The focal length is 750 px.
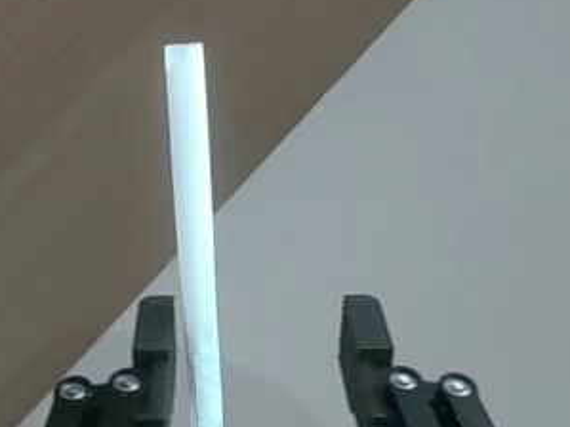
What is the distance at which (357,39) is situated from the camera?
28.14 inches

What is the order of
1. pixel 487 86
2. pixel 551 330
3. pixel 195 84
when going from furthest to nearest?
pixel 487 86
pixel 551 330
pixel 195 84

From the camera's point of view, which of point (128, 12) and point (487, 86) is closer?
point (128, 12)

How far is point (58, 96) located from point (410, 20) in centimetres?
36.2

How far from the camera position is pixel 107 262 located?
635 millimetres

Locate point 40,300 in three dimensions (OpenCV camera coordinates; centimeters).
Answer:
(-19.2, 6.8, 58.5)

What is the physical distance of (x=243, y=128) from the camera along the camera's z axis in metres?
0.657

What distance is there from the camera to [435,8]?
26.39 inches

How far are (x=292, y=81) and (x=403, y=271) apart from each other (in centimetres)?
19.3

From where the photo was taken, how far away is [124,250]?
0.642 metres

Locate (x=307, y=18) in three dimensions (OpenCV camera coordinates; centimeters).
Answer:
(1.8, -16.0, 60.6)

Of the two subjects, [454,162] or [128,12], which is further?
[454,162]

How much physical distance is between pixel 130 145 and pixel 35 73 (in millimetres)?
139

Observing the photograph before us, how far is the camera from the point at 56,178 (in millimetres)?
488

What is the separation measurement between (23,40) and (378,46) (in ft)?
1.228

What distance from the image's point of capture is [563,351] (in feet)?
1.829

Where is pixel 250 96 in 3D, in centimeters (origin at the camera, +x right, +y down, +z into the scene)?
(-2.9, -9.9, 62.5)

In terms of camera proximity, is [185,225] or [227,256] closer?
[185,225]

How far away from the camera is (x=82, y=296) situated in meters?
0.639

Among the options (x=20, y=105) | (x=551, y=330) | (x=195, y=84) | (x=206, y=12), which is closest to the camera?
(x=195, y=84)

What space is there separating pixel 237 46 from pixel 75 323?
290mm

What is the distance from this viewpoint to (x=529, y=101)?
62.0cm

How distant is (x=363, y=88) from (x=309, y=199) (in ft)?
0.361
